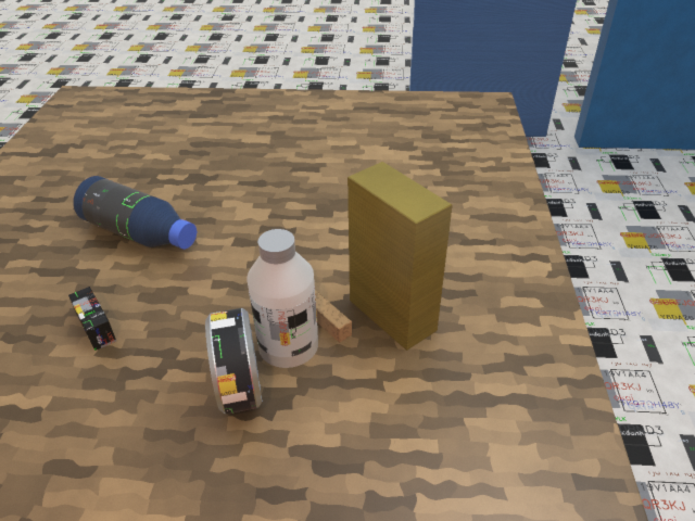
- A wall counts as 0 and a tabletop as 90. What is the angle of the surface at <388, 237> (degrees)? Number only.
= 0
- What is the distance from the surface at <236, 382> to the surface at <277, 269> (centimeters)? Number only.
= 10
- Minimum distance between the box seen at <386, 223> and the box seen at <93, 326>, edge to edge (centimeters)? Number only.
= 23
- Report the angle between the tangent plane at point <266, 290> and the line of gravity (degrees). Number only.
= 31
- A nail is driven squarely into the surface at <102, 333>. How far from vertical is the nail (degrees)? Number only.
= 90
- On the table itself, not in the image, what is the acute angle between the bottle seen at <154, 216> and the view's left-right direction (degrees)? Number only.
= 30
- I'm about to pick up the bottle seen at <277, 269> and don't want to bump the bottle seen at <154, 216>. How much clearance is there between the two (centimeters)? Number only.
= 15
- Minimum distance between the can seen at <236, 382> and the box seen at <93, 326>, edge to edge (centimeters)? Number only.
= 11
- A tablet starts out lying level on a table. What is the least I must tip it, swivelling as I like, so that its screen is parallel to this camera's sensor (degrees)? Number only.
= 49
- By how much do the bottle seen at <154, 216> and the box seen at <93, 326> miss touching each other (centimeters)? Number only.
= 8
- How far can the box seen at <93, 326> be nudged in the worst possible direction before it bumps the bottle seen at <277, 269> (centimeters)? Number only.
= 14
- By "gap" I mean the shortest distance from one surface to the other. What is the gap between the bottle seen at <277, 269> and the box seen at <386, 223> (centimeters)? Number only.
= 5
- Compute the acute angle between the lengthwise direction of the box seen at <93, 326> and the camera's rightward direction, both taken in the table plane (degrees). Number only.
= 55
